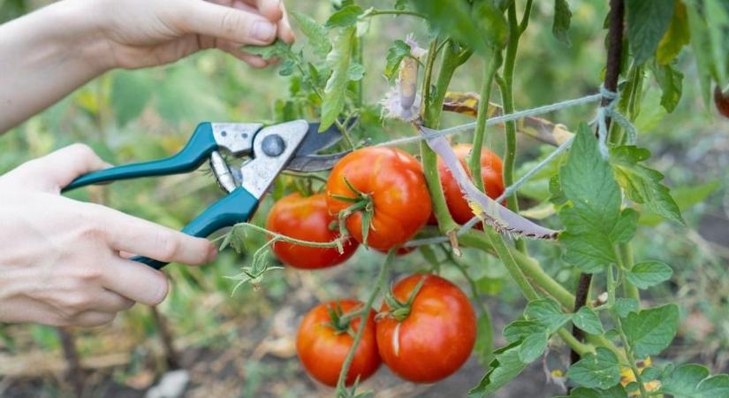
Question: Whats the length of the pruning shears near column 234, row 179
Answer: approx. 20.4 cm

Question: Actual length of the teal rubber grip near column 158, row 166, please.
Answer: approx. 11.8 cm

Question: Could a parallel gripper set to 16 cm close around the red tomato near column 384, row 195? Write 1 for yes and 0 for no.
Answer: 1

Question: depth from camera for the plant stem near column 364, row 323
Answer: approx. 88.2 cm

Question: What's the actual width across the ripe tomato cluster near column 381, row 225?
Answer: approx. 16.2 cm

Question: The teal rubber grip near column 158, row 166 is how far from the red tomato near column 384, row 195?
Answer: approx. 18.0 cm

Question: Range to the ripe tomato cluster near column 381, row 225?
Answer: approx. 82.2 cm

